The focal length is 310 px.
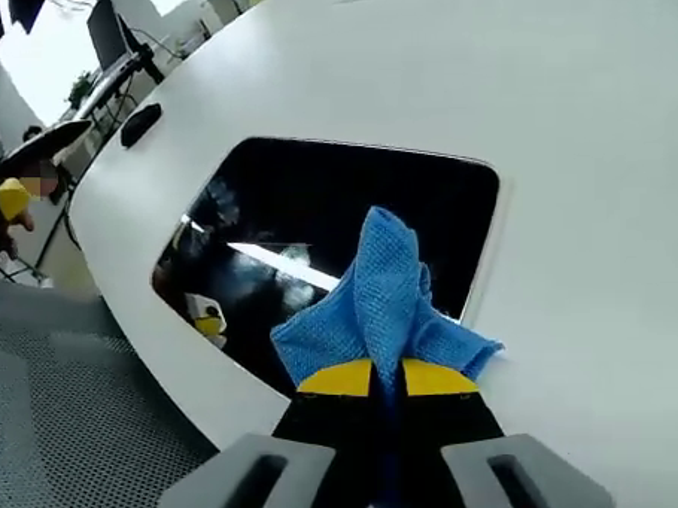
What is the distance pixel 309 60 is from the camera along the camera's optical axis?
324 millimetres

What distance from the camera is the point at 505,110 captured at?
0.180m

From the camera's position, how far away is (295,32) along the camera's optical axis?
412mm

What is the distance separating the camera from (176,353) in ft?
0.613

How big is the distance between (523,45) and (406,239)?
258 millimetres

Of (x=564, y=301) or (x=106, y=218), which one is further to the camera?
(x=106, y=218)

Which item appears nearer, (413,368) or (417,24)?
(413,368)

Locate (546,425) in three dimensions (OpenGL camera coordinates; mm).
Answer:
(84, -76, -96)

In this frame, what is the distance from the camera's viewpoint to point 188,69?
57.7cm

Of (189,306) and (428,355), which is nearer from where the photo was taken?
(428,355)

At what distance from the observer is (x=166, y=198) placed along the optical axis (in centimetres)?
28.7

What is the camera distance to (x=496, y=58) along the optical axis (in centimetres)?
21.1

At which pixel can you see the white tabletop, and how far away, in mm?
(623, 128), 135 mm

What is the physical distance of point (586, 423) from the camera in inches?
3.44

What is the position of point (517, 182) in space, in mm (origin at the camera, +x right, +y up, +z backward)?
(100, 39, -152)

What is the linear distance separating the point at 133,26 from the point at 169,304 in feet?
16.147

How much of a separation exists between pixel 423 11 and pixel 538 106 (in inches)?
10.13

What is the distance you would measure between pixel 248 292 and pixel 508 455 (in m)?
0.160

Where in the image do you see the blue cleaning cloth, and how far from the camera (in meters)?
[385, 306], 0.107 meters
